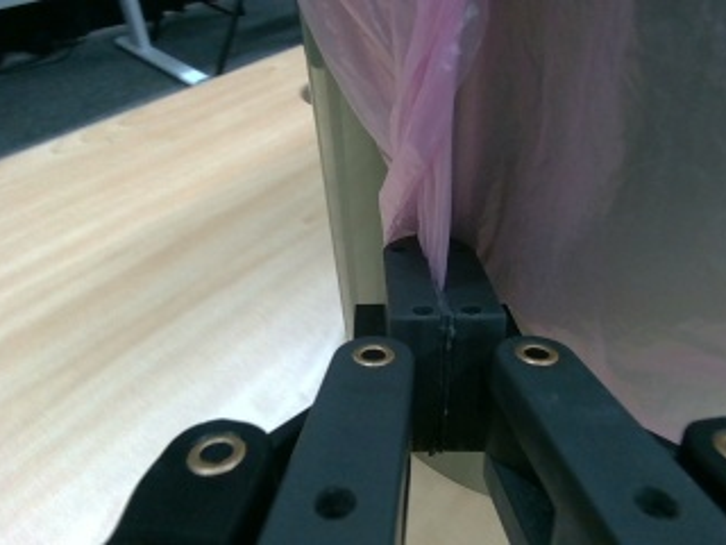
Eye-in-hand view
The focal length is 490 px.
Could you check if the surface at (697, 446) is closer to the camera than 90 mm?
Yes.

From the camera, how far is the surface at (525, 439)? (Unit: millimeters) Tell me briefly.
66 mm, roughly.

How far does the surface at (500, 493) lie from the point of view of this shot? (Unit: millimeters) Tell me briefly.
77 mm from the camera.

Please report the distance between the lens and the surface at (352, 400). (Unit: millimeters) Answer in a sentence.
The camera is 66 mm from the surface at (352, 400).

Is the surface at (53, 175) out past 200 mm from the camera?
Yes.

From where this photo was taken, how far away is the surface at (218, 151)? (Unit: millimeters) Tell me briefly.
Around 336 mm.

